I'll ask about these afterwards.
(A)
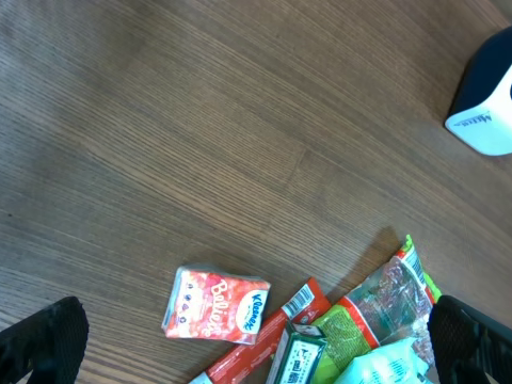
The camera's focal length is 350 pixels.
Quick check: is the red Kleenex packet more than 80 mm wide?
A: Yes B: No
B
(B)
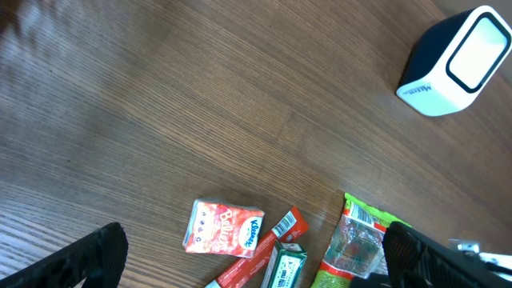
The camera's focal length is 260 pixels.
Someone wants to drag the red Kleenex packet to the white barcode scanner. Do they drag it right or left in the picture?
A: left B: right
B
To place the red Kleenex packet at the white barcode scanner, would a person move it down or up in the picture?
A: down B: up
B
